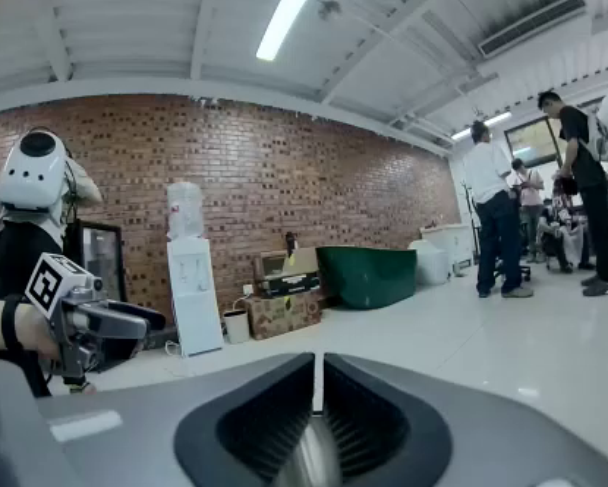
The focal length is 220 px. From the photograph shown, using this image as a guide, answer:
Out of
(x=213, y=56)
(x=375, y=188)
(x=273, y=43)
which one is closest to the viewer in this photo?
(x=273, y=43)

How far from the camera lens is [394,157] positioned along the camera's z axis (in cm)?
348.3

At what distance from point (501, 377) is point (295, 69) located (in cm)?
339.7

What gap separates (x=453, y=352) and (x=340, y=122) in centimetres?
314.4

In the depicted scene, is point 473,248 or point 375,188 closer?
point 375,188

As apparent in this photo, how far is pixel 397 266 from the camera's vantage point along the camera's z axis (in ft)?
7.07

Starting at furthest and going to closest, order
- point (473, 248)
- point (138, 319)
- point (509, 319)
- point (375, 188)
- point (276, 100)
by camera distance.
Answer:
point (473, 248) → point (375, 188) → point (276, 100) → point (509, 319) → point (138, 319)

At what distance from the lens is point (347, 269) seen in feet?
6.77

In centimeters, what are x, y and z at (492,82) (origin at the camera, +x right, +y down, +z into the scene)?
(272.4, -238.9, 215.5)

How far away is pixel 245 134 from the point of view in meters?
2.31

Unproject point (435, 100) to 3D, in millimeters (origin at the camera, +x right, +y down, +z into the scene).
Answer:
(2111, -2351, 2880)

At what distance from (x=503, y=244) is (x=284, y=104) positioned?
9.473 feet

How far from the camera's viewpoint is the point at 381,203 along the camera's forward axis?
3.15 metres

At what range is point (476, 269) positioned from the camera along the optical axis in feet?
10.06

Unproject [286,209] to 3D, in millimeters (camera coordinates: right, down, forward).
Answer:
(-196, -381, 2425)

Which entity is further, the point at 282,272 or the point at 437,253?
the point at 437,253

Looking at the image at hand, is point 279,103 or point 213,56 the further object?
point 279,103

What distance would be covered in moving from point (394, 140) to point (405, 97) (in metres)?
0.78

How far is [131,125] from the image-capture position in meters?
1.75

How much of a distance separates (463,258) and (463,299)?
2104mm

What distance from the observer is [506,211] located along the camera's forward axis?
1.46 metres

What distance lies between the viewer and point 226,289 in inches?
80.13

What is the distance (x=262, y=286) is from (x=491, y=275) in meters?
2.13
